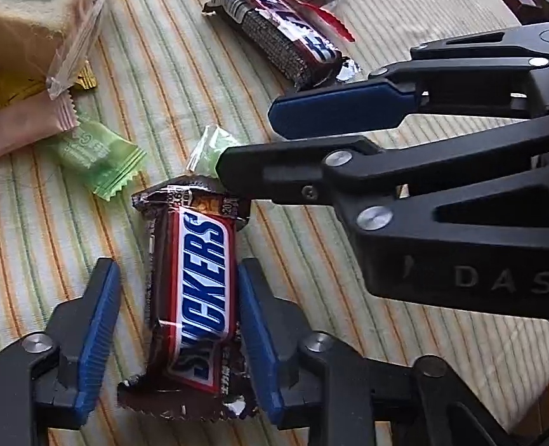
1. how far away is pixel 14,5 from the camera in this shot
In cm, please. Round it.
about 9 cm
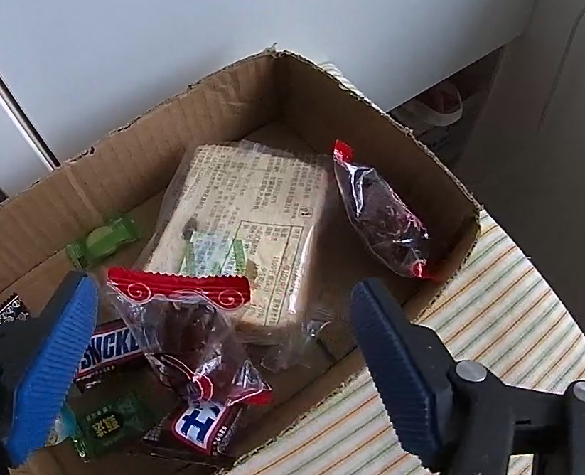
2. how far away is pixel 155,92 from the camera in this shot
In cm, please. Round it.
about 26 cm
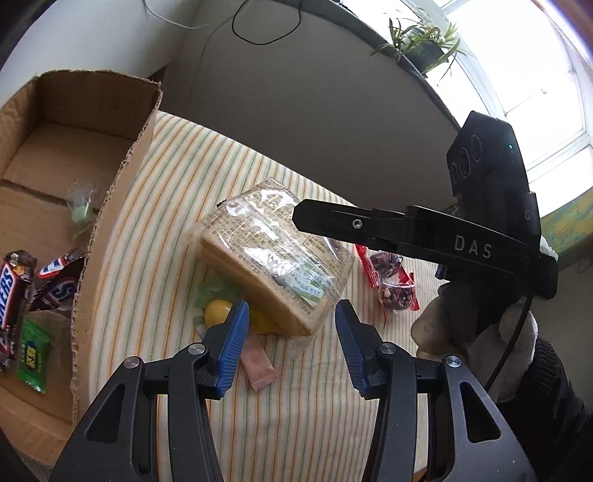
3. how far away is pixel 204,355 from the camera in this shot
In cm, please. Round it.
about 7 cm
